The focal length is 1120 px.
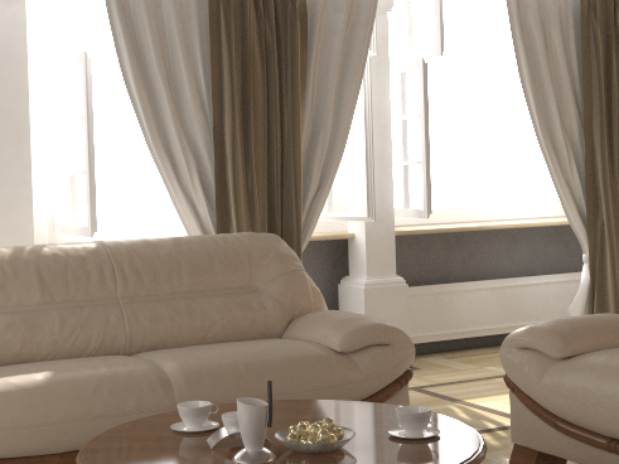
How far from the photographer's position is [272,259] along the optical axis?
195 inches

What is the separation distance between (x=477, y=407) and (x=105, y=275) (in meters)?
1.98

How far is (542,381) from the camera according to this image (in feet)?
13.7

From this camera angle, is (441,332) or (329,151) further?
(441,332)

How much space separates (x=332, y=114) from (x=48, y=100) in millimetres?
1555

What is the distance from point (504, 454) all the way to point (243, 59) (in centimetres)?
232

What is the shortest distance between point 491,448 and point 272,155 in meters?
1.88

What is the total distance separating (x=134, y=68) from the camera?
538cm

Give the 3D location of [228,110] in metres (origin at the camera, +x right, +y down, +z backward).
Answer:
(-0.40, -0.60, -5.51)

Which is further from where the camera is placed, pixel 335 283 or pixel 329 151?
pixel 335 283

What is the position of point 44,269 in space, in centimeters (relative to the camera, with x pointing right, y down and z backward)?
(-107, 15, -450)

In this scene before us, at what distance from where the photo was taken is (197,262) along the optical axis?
479 cm

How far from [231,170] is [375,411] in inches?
85.6

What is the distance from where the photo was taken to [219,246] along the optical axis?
491 centimetres

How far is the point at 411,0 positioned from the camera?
6.68 m

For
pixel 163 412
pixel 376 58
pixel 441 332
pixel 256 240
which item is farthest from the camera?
pixel 441 332

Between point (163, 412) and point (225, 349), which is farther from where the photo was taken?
point (225, 349)

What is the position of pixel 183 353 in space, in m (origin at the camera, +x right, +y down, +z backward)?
(-0.49, 0.47, -4.32)

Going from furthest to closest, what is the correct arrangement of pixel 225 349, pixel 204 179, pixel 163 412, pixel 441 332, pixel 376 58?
pixel 441 332 → pixel 376 58 → pixel 204 179 → pixel 225 349 → pixel 163 412

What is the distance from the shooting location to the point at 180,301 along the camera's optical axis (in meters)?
4.68

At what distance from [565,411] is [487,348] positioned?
125 inches

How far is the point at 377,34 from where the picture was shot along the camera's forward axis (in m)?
6.45

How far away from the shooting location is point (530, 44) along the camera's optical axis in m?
6.55
